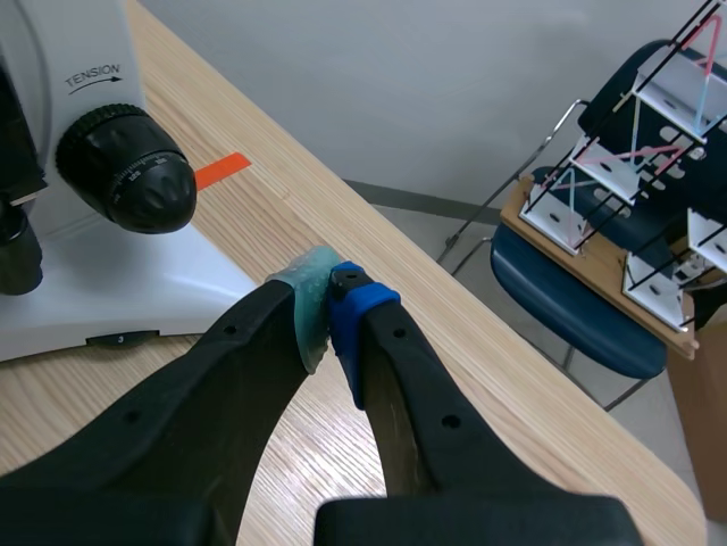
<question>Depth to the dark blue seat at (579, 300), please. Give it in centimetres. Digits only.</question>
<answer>95.2</answer>
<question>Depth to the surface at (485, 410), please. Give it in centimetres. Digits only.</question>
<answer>37.6</answer>
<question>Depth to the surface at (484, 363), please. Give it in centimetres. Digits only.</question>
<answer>40.2</answer>
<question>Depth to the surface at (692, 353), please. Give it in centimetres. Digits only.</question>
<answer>93.9</answer>
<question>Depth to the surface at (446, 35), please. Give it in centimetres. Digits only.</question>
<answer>104.1</answer>
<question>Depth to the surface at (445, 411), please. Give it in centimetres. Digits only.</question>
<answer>6.9</answer>
